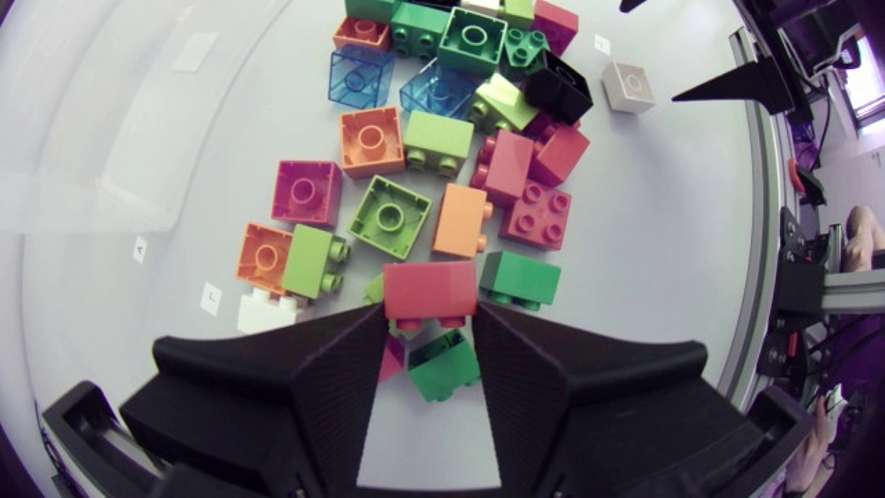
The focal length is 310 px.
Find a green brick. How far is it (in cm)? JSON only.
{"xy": [443, 363], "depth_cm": 13.3}
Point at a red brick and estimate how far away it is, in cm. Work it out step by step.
Location: (430, 288)
Endpoints: (383, 296), (476, 294)
Size in pixels = sqrt((476 - 383)^2 + (296 - 294)^2) = 93 px
Real size ≈ 3.1 cm
Distance from the camera = focal length * real size / size in pixels = 310 * 3.1 / 93 = 10.3 cm
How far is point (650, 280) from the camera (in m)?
0.17
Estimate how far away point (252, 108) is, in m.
0.18
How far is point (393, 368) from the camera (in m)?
0.13
